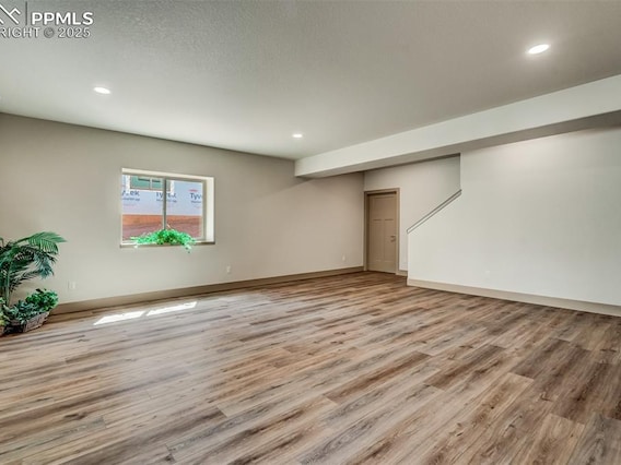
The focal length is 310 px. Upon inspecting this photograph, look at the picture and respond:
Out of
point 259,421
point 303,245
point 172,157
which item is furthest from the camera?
point 303,245

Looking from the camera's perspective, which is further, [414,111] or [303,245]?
[303,245]

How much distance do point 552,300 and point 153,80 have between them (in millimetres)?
6311

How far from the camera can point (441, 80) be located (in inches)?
130

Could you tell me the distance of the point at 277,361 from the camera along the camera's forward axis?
2894mm

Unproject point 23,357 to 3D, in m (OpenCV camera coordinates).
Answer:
(-2.81, 1.23, 3.01)

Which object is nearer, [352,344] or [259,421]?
[259,421]

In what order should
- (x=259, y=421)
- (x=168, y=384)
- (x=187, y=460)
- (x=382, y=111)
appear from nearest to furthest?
(x=187, y=460) → (x=259, y=421) → (x=168, y=384) → (x=382, y=111)

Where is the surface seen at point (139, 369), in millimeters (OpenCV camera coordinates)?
(-1523, 1220, 2745)

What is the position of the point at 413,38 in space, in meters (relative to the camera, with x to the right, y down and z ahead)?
(0.85, -1.59, 2.57)

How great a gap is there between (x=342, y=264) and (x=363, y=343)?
16.4 feet

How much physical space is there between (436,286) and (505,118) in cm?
342

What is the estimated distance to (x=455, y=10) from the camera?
7.30 ft

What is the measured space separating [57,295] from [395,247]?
7.00m

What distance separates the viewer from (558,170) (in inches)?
195

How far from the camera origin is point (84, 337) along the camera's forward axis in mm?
3517

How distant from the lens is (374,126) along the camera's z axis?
4.82 metres

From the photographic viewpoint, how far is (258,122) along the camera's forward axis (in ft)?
14.9

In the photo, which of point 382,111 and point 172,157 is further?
point 172,157

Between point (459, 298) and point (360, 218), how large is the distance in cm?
382

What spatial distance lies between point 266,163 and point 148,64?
3882 millimetres

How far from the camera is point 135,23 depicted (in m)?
2.33

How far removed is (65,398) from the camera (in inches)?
89.4
